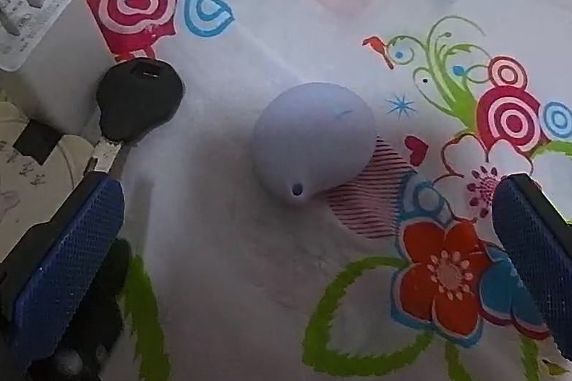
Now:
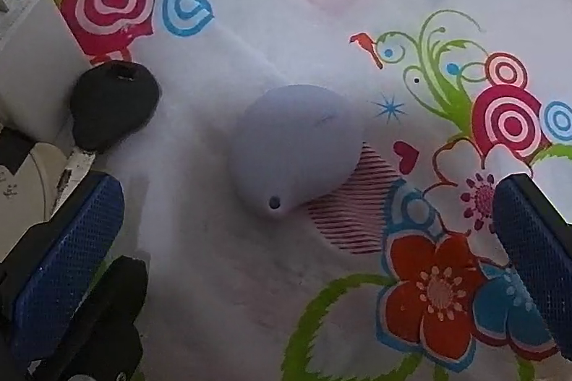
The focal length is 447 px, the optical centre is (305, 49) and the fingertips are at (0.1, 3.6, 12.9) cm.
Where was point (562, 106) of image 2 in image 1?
[559, 106]
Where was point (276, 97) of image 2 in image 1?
[295, 94]
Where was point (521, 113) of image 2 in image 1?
[522, 112]
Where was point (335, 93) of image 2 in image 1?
[350, 91]
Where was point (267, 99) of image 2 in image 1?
[287, 96]
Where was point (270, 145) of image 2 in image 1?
[291, 137]
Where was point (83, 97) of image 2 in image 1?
[110, 92]
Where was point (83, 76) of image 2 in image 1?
[109, 72]
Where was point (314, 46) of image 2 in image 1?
[329, 48]
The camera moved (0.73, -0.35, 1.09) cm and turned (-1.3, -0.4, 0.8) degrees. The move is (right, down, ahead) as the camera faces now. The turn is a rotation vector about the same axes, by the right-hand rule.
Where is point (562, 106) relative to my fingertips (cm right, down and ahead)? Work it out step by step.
In image 1: (559, 106)
Lens distortion: large, but it has little effect on this depth
Corrected for the turn = (559, 106) rotated by (1.3, 0.4, -0.8) degrees = (563, 92)
Disparity in y = 92 − 106 = -14 px
Pixels from centre = 92 − 49 = 43 px
Depth = (focal length × move down − pixels from centre × move ahead) / disparity = (447 × (-0.35) − 43 × 1.09) / (-14) = (-156.45 − 46.87) / (-14) = -203.32 / (-14) = 14.5 cm
Right of the camera ≈ 9.5 cm
Down from the camera ≈ 2.1 cm
Offset = (right, down, depth) − fingertips = (9.5, 2.1, 14.5) − (0.1, 3.6, 12.9) = (9.4, -1.5, 1.6) cm
Between the fingers? no
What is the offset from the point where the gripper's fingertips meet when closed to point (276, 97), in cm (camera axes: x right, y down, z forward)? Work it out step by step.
In image 1: (295, 94)
Lens distortion: small
Corrected for the turn = (295, 94) rotated by (1.3, 0.4, -0.8) degrees = (299, 84)
Disparity in x = 299 − 276 = 23 px
Pixels from centre = 299 − 305 = -6 px
Depth = (focal length × move right − pixels from centre × move ahead) / disparity = (447 × 0.73 − (-6) × 1.09) / 23 = (326.31 − (-6.54)) / 23 = 332.85 / 23 = 14.5 cm
Right of the camera = (x − centre x) × depth / focal length = (276 − 305) × 14.5 / 447 = -0.9 cm
Down from the camera = (y − centre y) × depth / focal length = (97 − 49) × 14.5 / 447 = 1.6 cm
Offset = (right, down, depth) − fingertips = (-0.9, 1.6, 14.5) − (0.1, 3.6, 12.9) = (-1.0, -2.0, 1.6) cm
Between the fingers? no
